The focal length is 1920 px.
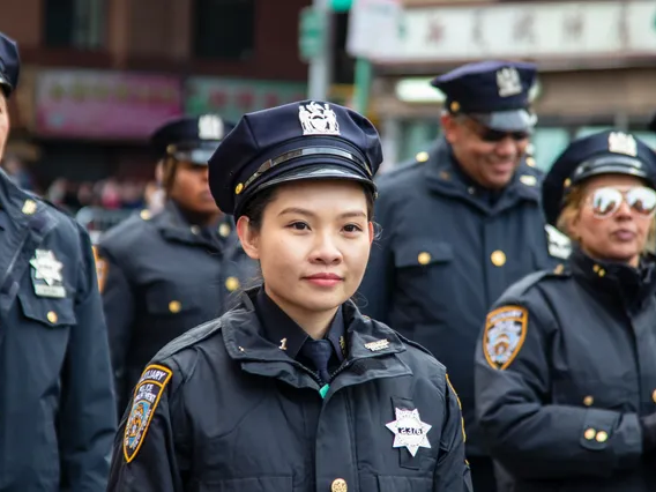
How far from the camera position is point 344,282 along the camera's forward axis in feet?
14.6

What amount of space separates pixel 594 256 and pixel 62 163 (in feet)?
119

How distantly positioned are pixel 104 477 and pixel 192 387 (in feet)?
7.71

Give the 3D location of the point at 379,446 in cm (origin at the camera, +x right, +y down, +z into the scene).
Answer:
(12, 46, 443)

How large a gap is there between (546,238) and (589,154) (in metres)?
1.44

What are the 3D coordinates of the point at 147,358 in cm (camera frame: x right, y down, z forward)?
(-87, 54, 920)

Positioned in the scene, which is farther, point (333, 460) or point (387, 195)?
point (387, 195)

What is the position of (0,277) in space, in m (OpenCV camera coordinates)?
(-1.08, 0.11, 6.34)

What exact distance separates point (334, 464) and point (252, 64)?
38.8 meters

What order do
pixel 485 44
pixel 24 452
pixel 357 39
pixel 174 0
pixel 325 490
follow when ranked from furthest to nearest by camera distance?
pixel 174 0 > pixel 485 44 > pixel 357 39 > pixel 24 452 > pixel 325 490

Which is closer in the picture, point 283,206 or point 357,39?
point 283,206

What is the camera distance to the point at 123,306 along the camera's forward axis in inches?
360

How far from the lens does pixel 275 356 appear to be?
4423mm

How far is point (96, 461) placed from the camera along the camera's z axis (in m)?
6.65

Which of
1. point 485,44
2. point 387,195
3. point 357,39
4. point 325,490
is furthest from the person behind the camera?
point 485,44

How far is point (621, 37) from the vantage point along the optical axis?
24067mm

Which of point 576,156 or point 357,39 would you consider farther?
point 357,39

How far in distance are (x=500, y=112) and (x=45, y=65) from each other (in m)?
34.9

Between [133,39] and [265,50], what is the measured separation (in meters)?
2.94

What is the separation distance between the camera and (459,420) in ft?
15.4

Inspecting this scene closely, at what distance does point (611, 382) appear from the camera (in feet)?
21.4

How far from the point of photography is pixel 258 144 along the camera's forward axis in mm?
4498

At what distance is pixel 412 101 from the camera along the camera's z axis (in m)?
27.1
